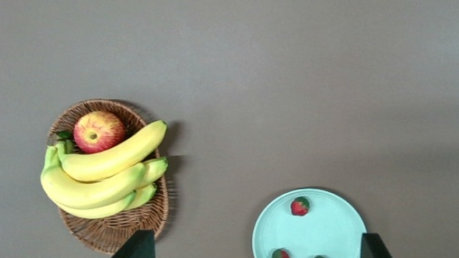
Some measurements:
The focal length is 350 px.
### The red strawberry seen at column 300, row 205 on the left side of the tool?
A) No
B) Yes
A)

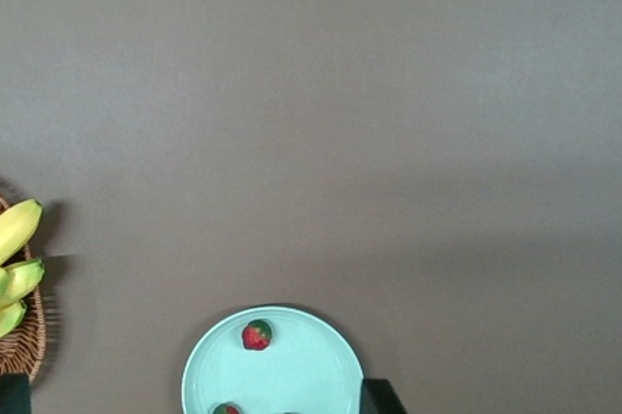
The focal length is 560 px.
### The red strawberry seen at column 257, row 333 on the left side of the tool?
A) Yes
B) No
B)

